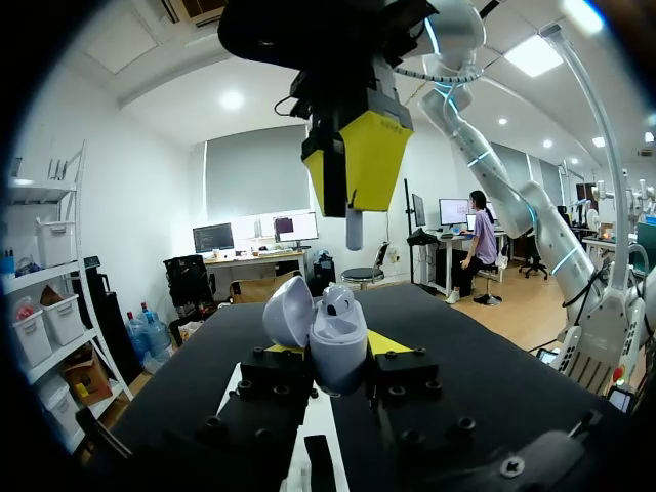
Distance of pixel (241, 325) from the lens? I'd estimate 501 millimeters.
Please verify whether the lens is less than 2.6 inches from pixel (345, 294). no
